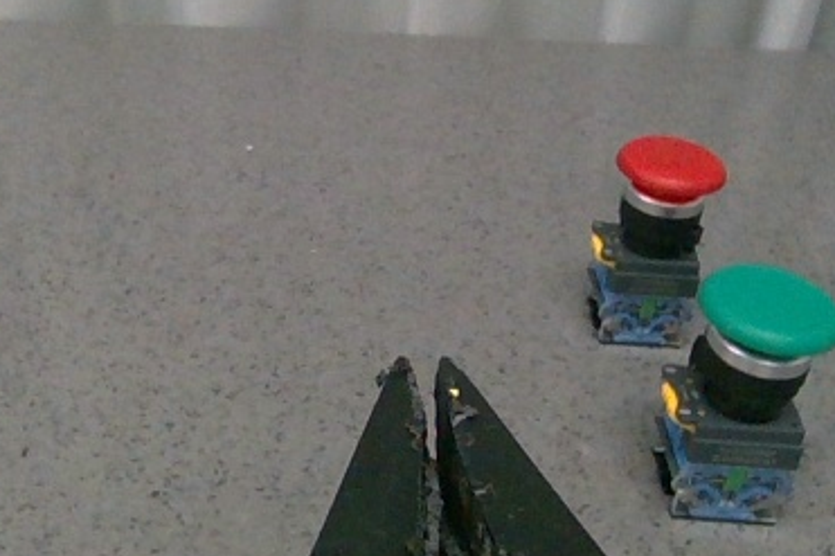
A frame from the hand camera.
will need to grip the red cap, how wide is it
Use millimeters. In reality, the red cap is 37 mm wide.
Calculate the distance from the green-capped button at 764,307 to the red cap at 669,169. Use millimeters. The actual distance between the green-capped button at 764,307 and the red cap at 669,169 is close to 84 mm.
